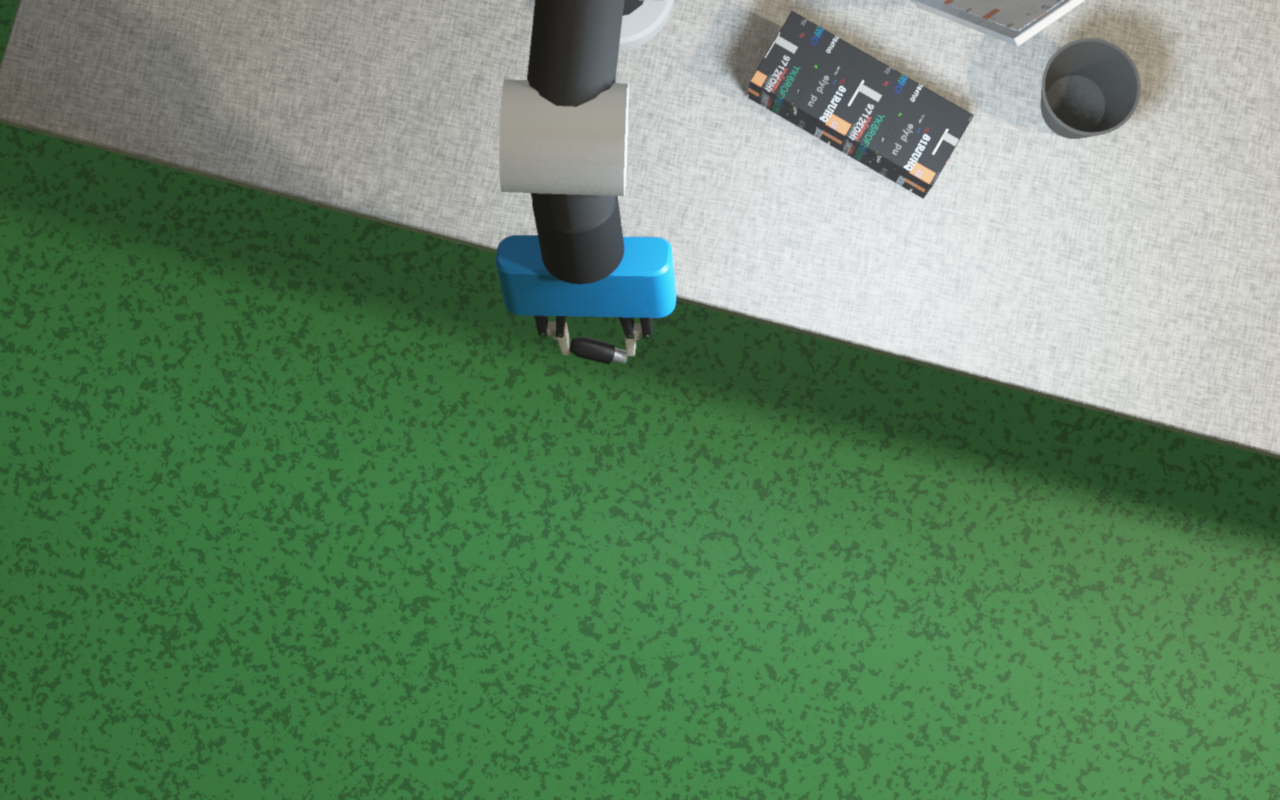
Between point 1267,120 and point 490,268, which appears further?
point 490,268

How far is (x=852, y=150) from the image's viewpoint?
1955 mm

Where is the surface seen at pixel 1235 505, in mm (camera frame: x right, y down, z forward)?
(789, 140, 2844)

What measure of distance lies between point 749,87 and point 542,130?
1.361ft

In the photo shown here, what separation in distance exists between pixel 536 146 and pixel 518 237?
0.182 meters

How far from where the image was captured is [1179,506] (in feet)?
9.330

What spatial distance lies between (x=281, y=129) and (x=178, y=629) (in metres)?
1.046

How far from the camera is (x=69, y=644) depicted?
2.828 metres

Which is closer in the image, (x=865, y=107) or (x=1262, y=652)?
(x=865, y=107)

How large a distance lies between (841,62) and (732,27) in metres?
0.125

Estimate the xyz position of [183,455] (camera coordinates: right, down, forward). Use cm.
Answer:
(-60.6, 7.4, 285.0)

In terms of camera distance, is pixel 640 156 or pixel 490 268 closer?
pixel 640 156

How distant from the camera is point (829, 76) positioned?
6.313ft

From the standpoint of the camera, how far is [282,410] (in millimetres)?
2856

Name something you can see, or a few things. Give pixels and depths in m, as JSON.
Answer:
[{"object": "cup", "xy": [1089, 89], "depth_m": 1.985}, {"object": "box", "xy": [858, 105], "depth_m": 1.922}]

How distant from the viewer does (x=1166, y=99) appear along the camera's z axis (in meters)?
1.988

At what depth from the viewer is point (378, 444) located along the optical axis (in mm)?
2852

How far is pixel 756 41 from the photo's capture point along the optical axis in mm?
1993
